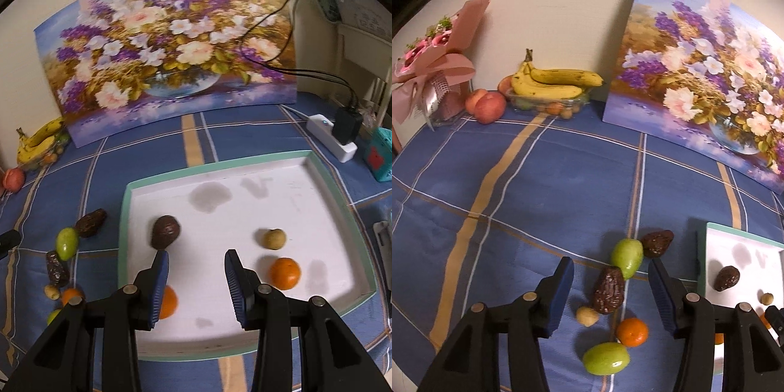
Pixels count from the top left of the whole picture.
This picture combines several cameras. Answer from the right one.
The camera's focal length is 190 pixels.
Q: What's the distance from my viewpoint to the spot at pixel column 745, row 207?
[1] 12 in
[2] 6 in
[3] 3 in
A: [1]
Q: Does the blue plaid tablecloth located at column 546, row 187 fall at a range of less than 6 in from the camera?
[1] No
[2] Yes
A: [1]
Q: Answer this for the image: the spot at pixel column 524, row 63 closer to the camera than the spot at pixel column 730, row 97?
[1] Yes
[2] No
A: [2]
Q: How far do you reckon the blue plaid tablecloth located at column 546, row 187 is from the spot at pixel column 524, row 63?
[1] 8 in
[2] 13 in
A: [2]
Q: depth of the spot at pixel column 519, row 142
[1] 25 in
[2] 7 in
[3] 13 in
A: [3]
Q: In this picture, how far from the camera is the spot at pixel column 466, row 139?
[1] 8 in
[2] 13 in
A: [2]
